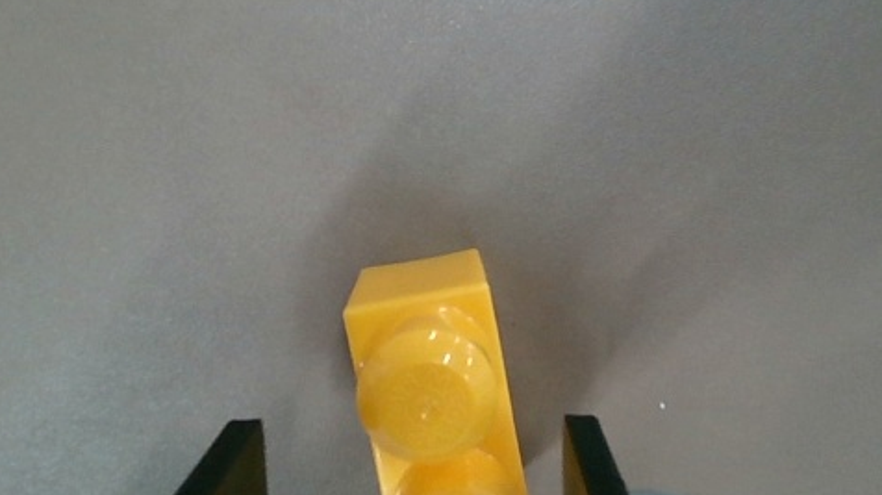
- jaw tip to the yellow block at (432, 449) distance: 1.1 in
